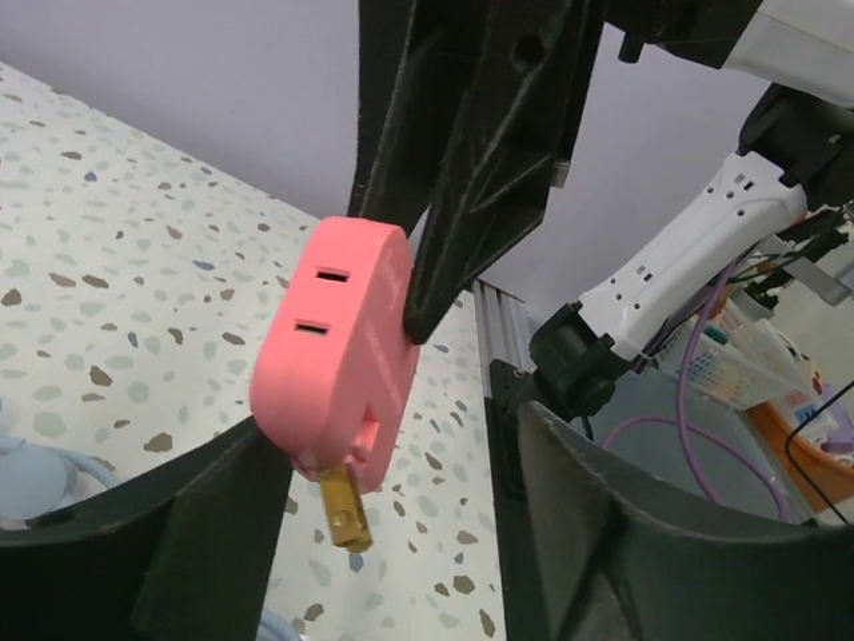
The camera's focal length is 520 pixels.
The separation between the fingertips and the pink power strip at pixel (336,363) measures 2.1 in.
